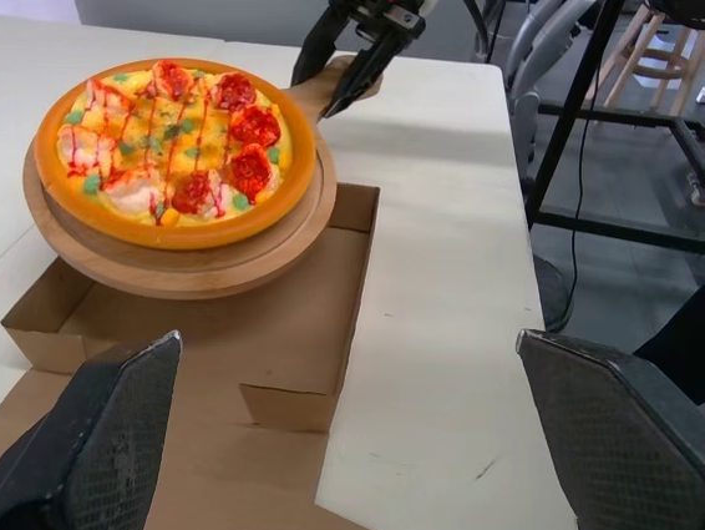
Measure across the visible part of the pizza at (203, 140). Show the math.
Real span ~ 14.1 cm
Edge pixels: (56, 158), (289, 130)
Span in the image = sqrt((289 - 56)**2 + (158 - 130)**2) = 235 px
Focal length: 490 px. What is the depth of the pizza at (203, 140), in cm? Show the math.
Distance from the camera = focal length * real span / span in the image = 490 * 14.1 / 235 = 29.4 cm
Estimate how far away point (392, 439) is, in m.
0.28
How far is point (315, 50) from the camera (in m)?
0.38
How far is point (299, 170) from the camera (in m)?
0.30
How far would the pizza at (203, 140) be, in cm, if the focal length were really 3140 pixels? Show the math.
Distance from the camera = focal length * real span / span in the image = 3140 * 14.1 / 235 = 188.4 cm
